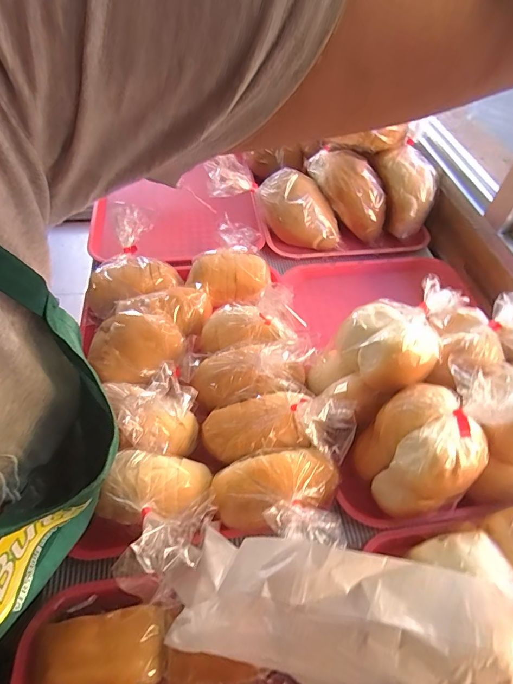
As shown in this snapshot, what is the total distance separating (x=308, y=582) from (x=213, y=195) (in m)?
0.623

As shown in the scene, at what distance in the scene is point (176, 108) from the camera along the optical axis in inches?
6.26

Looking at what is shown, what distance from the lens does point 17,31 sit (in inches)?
5.18

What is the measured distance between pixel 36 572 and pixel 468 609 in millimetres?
299

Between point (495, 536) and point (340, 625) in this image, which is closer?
point (340, 625)

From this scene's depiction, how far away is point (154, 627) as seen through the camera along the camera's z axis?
0.343m

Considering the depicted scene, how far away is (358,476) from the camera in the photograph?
0.438 metres

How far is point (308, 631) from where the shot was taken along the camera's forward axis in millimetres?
268

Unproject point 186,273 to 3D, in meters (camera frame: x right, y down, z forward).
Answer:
(-0.115, -0.112, 0.644)

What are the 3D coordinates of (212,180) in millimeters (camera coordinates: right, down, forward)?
(-76, -280, 681)

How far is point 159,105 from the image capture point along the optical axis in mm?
158

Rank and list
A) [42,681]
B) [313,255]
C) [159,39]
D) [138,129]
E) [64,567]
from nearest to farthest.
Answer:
[159,39], [138,129], [42,681], [64,567], [313,255]

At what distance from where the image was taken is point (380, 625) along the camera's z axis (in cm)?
26.8

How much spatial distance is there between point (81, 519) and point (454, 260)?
0.695 metres

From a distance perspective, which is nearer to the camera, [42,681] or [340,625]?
[340,625]

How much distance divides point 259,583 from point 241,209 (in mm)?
614

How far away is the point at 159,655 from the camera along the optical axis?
335 millimetres

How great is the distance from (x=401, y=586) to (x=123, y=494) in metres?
0.242

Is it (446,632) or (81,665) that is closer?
(446,632)

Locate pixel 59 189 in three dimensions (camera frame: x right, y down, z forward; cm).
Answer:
(-10.6, -8.2, 21.2)

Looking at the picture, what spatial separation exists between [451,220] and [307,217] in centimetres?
26.2

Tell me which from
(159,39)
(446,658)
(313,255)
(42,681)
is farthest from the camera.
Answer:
(313,255)

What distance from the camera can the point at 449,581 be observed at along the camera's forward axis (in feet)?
0.936
